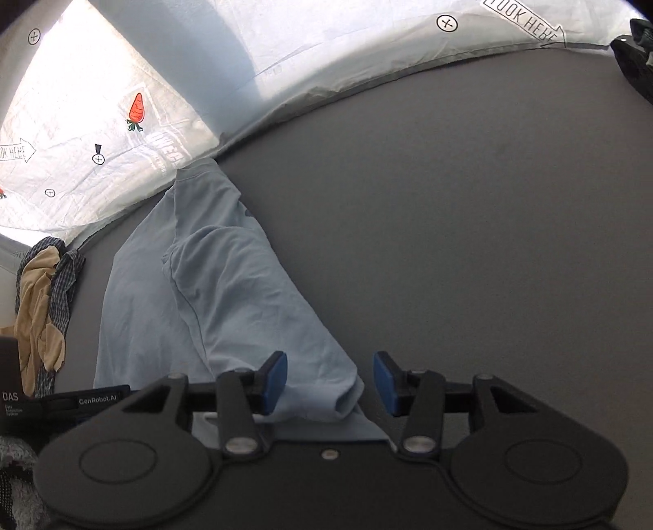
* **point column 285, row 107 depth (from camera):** 369 millimetres.
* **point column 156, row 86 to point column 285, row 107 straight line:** 191 millimetres.
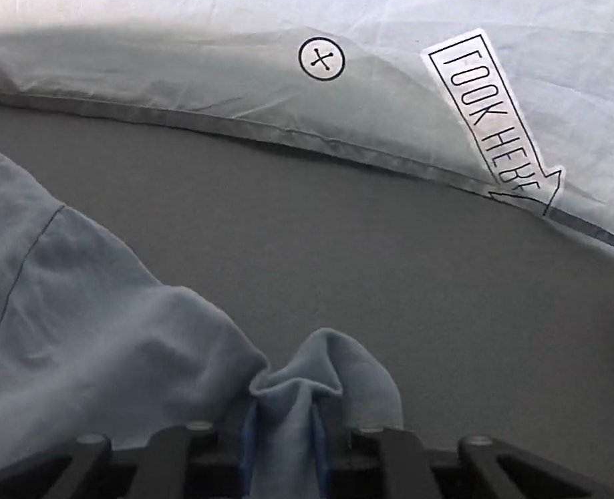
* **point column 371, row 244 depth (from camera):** 262 millimetres.
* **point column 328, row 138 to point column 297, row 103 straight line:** 29 millimetres.
